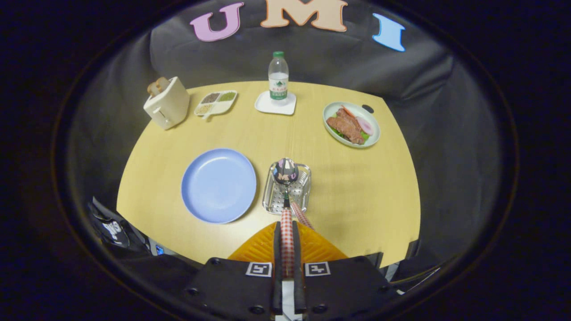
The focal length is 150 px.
Looking at this photo, what's the depth of pixel (x=233, y=222)?
A) 38.1 inches
B) 21.6 inches
C) 12.2 inches
C
Let me check the distance from pixel (x=386, y=139) to pixel (x=233, y=222).
A) 153.6 inches
B) 22.6 inches
C) 81.1 inches
D) 42.9 inches
B
How far off is pixel (x=313, y=258) from pixel (x=219, y=242)?
A) 12.4 inches
B) 3.6 inches
C) 22.8 inches
D) 6.7 inches
A
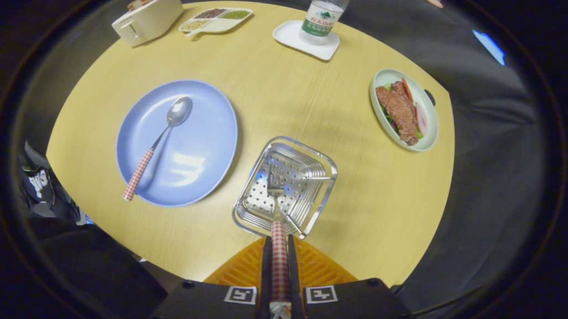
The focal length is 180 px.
Looking at this photo, what's the depth of pixel (x=145, y=256)?
A) 8.6 inches
B) 17.2 inches
A
Let me check the distance from pixel (x=207, y=132) to pixel (x=159, y=113).
A) 7.0 inches
B) 4.1 inches
B
How far off is pixel (x=382, y=216) from pixel (x=376, y=241)?
A) 0.5 inches
B) 0.2 inches
C) 2.4 inches
D) 1.1 inches
C
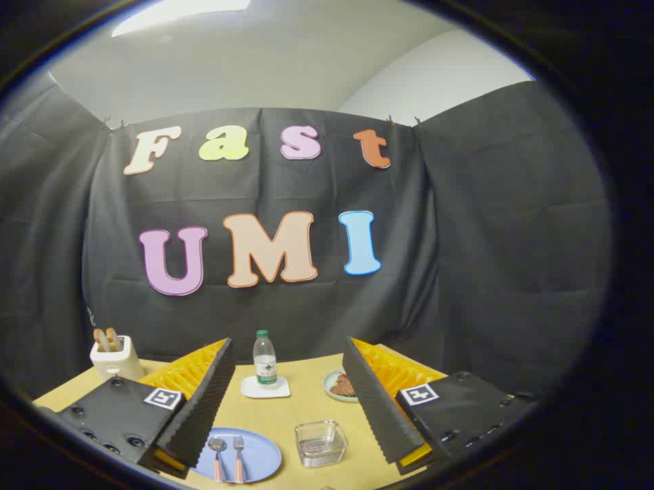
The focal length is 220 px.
Looking at this photo, what's the depth of pixel (x=419, y=375)?
A) 1.6 inches
B) 0.8 inches
C) 3.4 inches
D) 7.0 inches
C
Let me check the distance from pixel (x=419, y=375) to pixel (x=359, y=327).
A) 19.7 inches
B) 56.0 inches
C) 33.2 inches
D) 94.5 inches
C
How far off is pixel (x=265, y=196) from pixel (x=307, y=370)?
A) 116.3 inches
B) 29.7 inches
C) 58.8 inches
D) 230.1 inches
B
